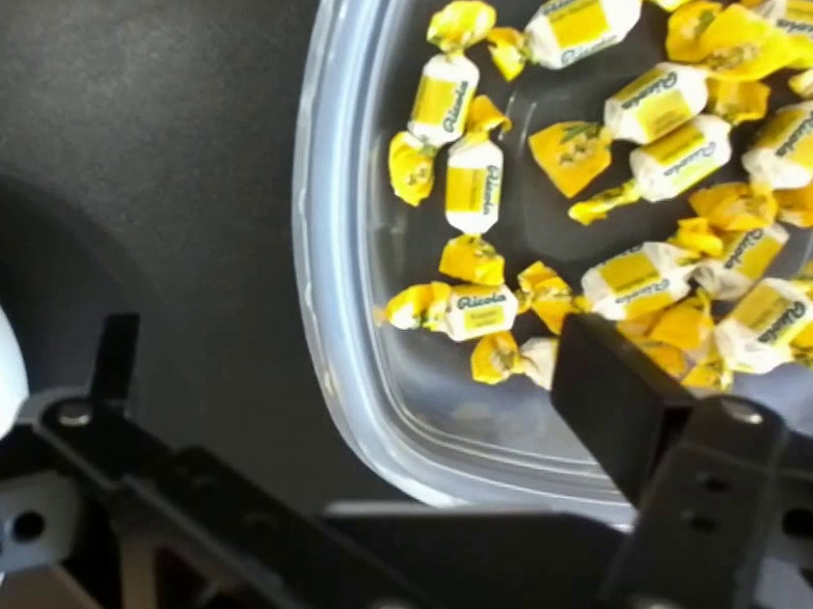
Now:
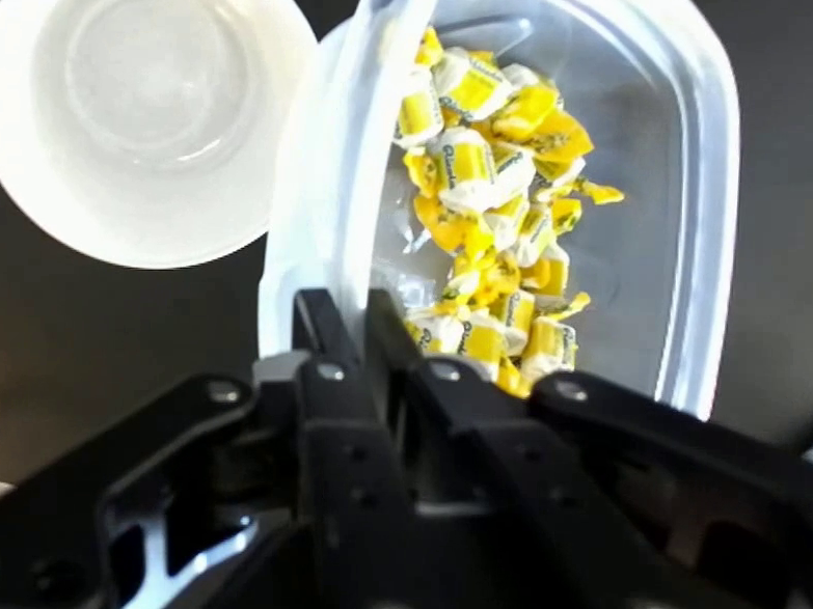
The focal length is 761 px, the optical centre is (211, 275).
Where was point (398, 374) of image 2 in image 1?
on the gripper
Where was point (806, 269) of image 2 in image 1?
out of view
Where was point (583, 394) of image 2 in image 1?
on the gripper
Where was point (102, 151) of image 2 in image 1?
out of view
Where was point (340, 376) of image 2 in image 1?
on the gripper
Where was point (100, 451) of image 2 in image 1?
on the gripper
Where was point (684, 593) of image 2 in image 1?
on the gripper
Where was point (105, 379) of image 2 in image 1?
out of view
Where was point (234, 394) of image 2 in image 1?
on the gripper
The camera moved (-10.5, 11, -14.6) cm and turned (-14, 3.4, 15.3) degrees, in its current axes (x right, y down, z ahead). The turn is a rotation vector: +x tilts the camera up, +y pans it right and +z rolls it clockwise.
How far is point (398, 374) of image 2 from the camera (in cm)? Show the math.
In image 1: it moves with the camera, so can't triangulate
Estimated depth: about 13.7 cm
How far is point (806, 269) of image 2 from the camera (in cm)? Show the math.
In image 1: out of view, so can't triangulate
Estimated depth: about 48.0 cm
